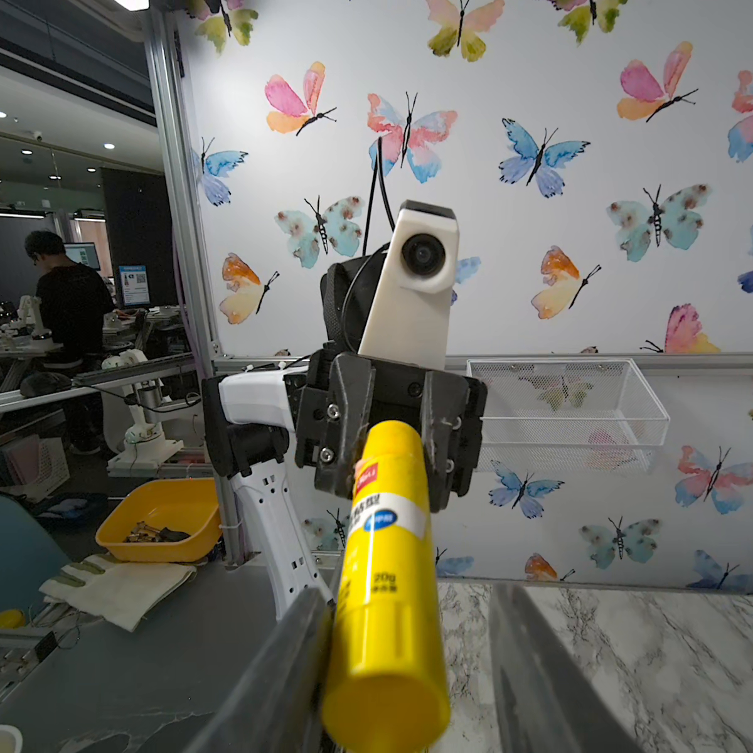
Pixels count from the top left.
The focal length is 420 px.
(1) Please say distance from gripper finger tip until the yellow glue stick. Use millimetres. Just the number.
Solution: 21
